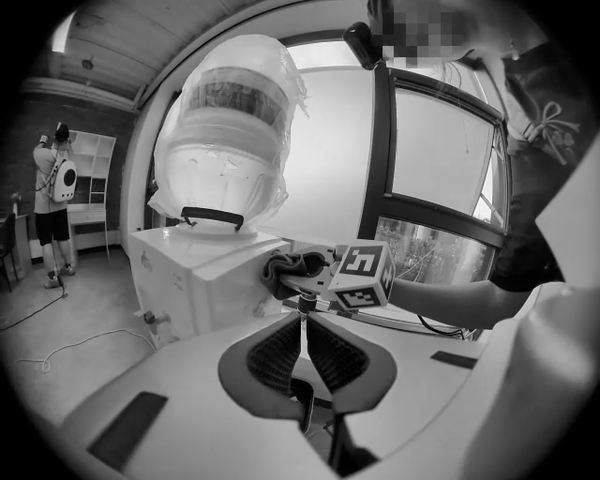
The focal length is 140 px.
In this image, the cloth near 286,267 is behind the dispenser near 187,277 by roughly 10.8 cm.
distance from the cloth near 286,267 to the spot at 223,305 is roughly 11.5 cm
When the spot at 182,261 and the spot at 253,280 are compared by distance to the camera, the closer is the spot at 182,261.
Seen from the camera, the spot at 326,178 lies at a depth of 71.3 cm.
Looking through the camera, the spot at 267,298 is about 28.5 cm away.
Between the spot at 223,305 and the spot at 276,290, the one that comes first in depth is the spot at 223,305.
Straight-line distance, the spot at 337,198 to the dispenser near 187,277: 70.9 cm.
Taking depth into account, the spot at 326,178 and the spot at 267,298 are 66.0 cm apart.
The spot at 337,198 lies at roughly 70.8 cm from the camera.
